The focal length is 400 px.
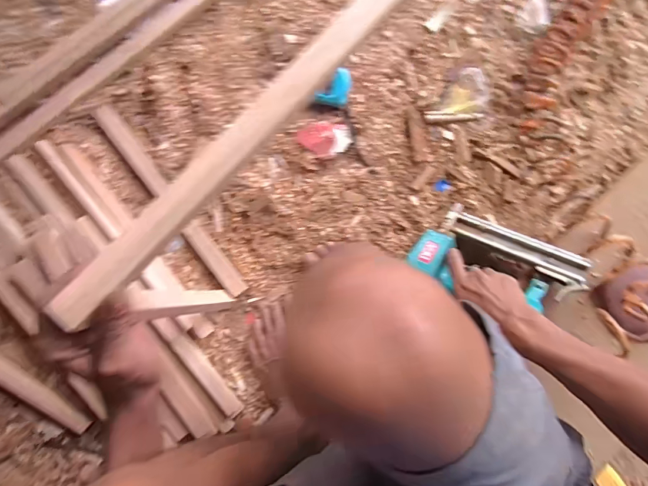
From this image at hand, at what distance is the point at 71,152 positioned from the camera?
61.7cm

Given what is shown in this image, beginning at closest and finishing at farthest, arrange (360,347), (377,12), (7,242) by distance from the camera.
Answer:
(360,347) → (377,12) → (7,242)

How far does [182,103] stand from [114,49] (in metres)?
0.12

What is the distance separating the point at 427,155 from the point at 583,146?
25.3 cm

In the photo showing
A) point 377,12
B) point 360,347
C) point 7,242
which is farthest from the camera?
point 7,242

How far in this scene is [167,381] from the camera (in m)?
0.56

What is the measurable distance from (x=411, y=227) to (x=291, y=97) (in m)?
0.40

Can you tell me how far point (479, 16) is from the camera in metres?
0.65

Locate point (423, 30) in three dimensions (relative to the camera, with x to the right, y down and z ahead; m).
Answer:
(0.163, -0.345, 0.645)

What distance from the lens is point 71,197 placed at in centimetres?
61.3

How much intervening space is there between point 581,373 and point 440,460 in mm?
235

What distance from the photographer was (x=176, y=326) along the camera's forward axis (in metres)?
0.58

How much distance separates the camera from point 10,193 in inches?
23.80

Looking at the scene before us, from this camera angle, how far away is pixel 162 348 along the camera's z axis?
56.3 centimetres

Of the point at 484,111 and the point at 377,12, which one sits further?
the point at 484,111

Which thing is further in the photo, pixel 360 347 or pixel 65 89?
pixel 65 89

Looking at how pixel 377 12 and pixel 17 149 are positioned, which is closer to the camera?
pixel 377 12

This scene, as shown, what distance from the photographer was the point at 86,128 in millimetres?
626

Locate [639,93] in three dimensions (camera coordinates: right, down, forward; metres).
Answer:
(0.527, -0.249, 0.643)

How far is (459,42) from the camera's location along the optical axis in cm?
64.4

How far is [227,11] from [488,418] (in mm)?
664

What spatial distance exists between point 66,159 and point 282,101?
1.580 feet

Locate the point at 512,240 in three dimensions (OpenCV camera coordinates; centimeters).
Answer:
(27.6, -0.3, 57.2)
